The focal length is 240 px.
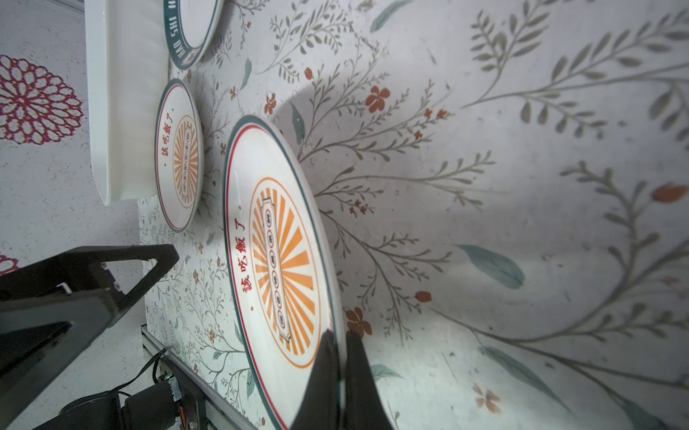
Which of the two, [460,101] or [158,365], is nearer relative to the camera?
[460,101]

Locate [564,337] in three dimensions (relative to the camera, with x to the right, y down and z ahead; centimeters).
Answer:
(7.9, 4.3, 8.5)

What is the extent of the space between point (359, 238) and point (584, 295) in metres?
0.10

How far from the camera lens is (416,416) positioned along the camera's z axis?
124 millimetres

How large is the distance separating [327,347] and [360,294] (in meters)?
0.06

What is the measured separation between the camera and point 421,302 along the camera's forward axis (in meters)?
0.12

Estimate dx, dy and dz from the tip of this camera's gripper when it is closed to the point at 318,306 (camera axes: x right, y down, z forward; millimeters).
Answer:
(-11, -5, 26)

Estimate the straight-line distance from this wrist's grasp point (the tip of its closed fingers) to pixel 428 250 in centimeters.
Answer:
5.7

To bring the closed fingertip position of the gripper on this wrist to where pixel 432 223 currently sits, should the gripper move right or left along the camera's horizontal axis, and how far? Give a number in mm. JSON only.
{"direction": "right", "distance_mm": 44}

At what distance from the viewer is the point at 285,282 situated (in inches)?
6.02

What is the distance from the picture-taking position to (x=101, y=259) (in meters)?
0.19

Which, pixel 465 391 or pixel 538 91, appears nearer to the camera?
pixel 538 91

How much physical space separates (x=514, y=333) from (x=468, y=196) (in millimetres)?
53

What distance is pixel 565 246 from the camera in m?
0.08

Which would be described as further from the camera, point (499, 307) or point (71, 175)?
point (71, 175)

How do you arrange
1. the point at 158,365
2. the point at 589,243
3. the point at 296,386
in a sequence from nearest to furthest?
the point at 589,243, the point at 296,386, the point at 158,365

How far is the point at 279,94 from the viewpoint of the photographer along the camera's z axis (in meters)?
0.19

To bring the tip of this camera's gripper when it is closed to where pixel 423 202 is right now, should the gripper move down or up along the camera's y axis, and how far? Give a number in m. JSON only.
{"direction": "up", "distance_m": 0.053}

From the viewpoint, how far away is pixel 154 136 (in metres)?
0.36

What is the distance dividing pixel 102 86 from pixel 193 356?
1.635 ft

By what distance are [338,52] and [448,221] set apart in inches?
4.46

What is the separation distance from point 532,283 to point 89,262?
0.956 ft

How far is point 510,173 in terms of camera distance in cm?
9.4

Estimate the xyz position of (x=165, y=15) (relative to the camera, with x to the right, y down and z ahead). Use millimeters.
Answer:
(-225, -231, 306)

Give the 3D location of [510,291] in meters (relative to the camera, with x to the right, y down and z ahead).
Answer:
(0.067, 0.031, 0.095)

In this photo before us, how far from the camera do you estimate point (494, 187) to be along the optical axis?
0.319 feet

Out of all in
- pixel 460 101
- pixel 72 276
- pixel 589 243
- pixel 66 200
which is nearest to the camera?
pixel 589 243
